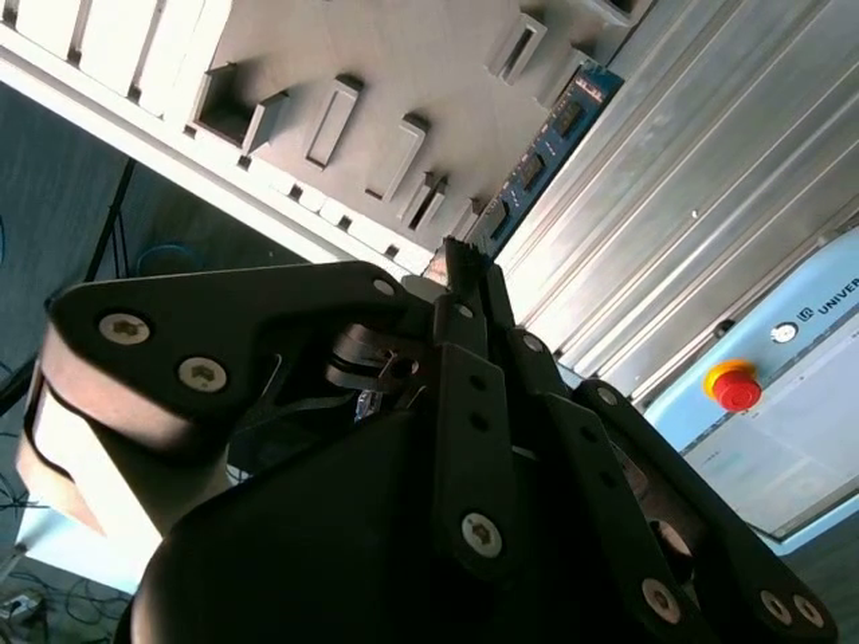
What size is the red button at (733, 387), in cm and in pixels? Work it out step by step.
True span ≈ 3.0 cm
Edge pixels: (723, 373), (750, 409)
Apparent span = √((750 - 723)² + (409 - 373)²) = 45 px
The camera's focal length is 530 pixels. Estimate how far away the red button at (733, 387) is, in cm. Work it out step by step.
Depth = focal length · true span / apparent span = 530 · 3.0 / 45 = 35.3 cm
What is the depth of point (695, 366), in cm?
38.3
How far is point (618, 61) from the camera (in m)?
0.314
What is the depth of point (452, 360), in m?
0.100
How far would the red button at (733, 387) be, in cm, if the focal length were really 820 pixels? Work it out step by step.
Depth = focal length · true span / apparent span = 820 · 3.0 / 45 = 54.7 cm
